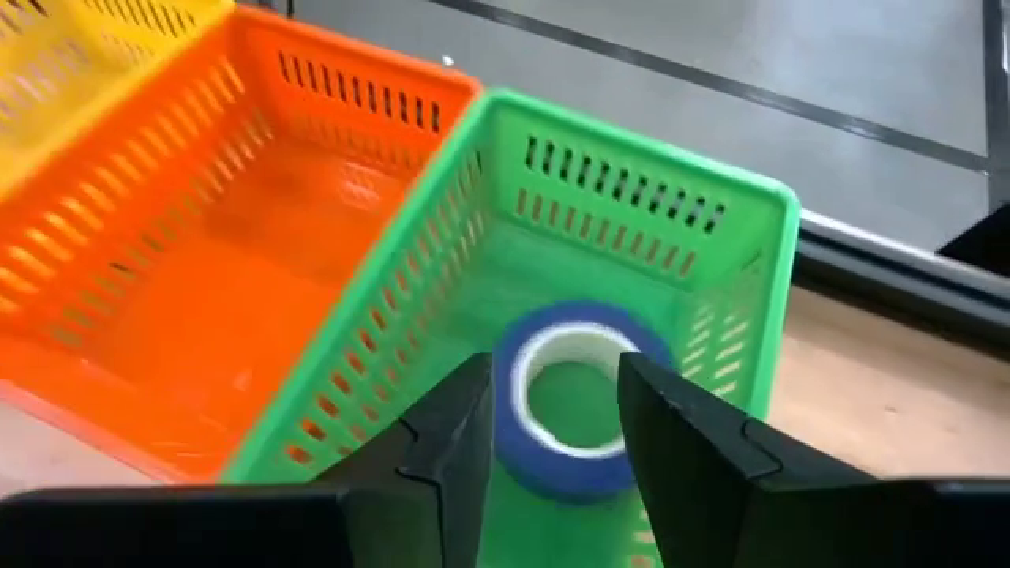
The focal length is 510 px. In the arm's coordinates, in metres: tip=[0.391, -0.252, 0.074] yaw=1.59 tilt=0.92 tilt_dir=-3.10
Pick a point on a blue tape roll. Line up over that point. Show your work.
Blue tape roll: pixel (572, 393)
Where the gripper would land: (554, 439)
Error right in the picture: about 0.008 m
Error up in the picture: about 0.022 m
Picture right, in the arm's axes = (cos(yaw), sin(yaw)) = (cos(1.59), sin(1.59)) = (-0.019, 1.000)
Picture up, in the arm's axes = (-sin(yaw), cos(yaw)) = (-1.000, -0.019)
Move = error right * picture right + error up * picture up = 0.008 * (-0.019, 1.000) + 0.022 * (-1.000, -0.019) = (-0.022, 0.008) m
New position = tip + move = (0.391, -0.252) + (-0.022, 0.008) = (0.369, -0.244) m
Distance to move = sqrt((-0.022)^2 + 0.008^2) = 0.023 m
Lined up to begin with (within 0.02 m)? 0.023 >= 0.02, so no
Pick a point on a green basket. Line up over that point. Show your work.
Green basket: pixel (718, 213)
Where the gripper would land: (554, 439)
Error right in the picture: about 0.056 m
Error up in the picture: about 0.069 m
Picture right, in the arm's axes = (cos(yaw), sin(yaw)) = (cos(1.59), sin(1.59)) = (-0.019, 1.000)
Picture up, in the arm's axes = (-sin(yaw), cos(yaw)) = (-1.000, -0.019)
Move = error right * picture right + error up * picture up = 0.056 * (-0.019, 1.000) + 0.069 * (-1.000, -0.019) = (-0.070, 0.055) m
New position = tip + move = (0.391, -0.252) + (-0.070, 0.055) = (0.321, -0.197) m
Distance to move = sqrt((-0.070)^2 + 0.055^2) = 0.089 m
Lined up to begin with (within 0.02 m)? 0.089 >= 0.02, so no
